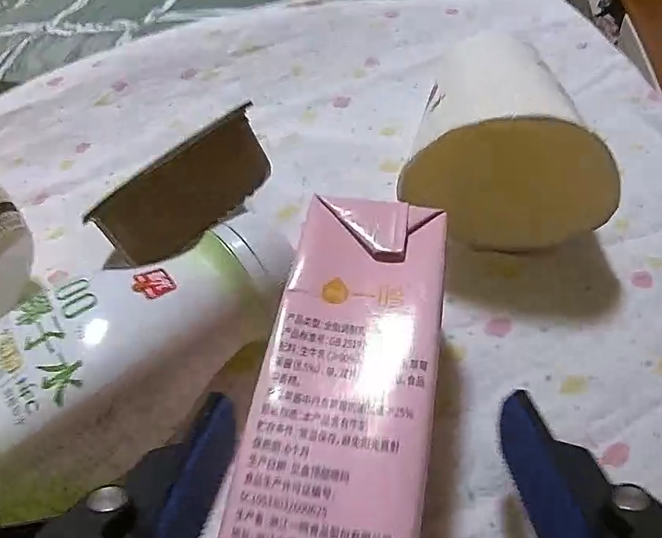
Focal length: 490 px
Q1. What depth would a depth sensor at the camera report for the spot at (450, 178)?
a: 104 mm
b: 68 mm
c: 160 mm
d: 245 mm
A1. c: 160 mm

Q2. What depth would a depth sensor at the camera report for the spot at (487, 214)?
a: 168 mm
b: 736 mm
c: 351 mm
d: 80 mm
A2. a: 168 mm

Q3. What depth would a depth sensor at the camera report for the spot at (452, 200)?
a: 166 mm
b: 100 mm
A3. a: 166 mm

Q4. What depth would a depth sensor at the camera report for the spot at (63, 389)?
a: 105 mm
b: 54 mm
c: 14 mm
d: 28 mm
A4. a: 105 mm

